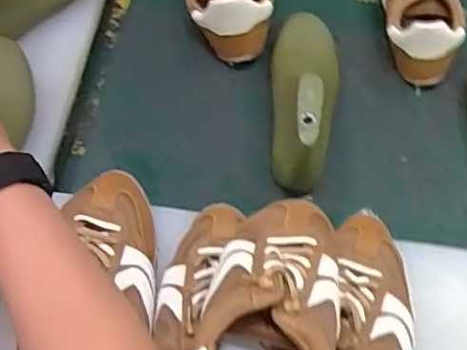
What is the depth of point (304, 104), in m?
0.68
